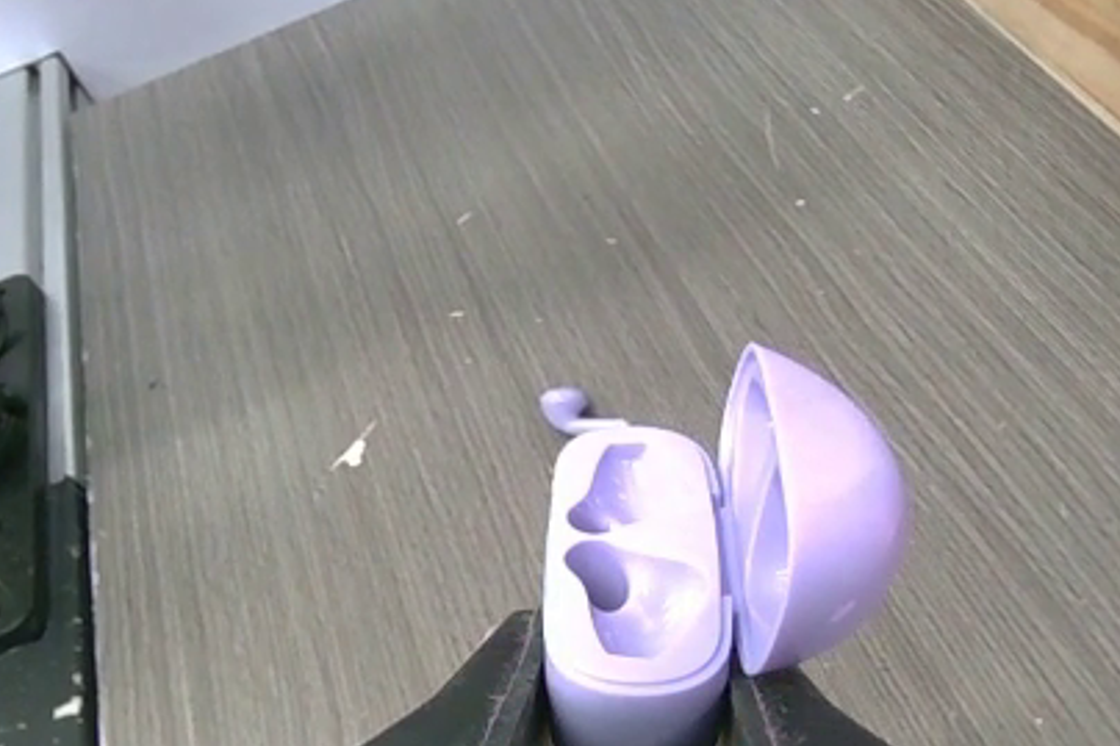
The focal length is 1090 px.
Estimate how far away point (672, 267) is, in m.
0.40
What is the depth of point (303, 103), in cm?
52.5
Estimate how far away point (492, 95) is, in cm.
49.3
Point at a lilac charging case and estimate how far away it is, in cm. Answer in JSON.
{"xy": [686, 564], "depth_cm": 12.3}
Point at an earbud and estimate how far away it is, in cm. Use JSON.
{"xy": [564, 406], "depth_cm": 36.2}
